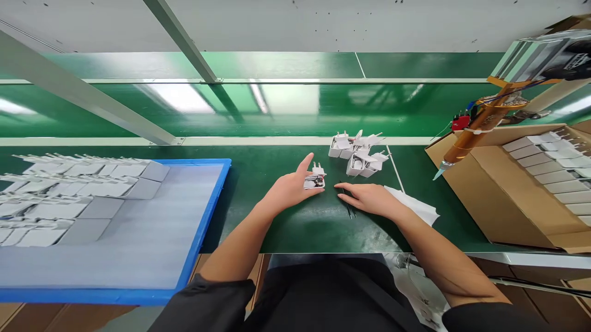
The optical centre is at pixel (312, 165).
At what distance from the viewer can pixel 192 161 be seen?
39.2 centimetres

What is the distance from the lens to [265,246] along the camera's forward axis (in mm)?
324

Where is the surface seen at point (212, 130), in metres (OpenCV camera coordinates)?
(-0.336, -0.155, 0.504)

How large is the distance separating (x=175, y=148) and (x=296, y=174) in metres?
0.442

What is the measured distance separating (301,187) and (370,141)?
0.756 ft

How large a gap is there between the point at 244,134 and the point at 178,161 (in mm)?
202

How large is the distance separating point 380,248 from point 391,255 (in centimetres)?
76.6

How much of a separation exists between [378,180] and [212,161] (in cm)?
45.8

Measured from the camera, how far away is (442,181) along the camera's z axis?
0.393 m

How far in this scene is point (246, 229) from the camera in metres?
0.249

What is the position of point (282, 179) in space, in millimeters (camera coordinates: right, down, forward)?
(-57, 37, 283)

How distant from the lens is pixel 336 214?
1.129ft

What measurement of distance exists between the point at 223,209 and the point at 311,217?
21.1cm

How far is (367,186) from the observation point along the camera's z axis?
0.308 metres

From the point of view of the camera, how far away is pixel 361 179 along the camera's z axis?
0.421 metres

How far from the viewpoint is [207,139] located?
465 millimetres

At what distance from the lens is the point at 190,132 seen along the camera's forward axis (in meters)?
0.494

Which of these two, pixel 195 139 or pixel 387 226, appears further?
pixel 195 139

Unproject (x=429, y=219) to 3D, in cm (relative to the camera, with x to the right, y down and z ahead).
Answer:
(25.8, 16.1, 33.2)
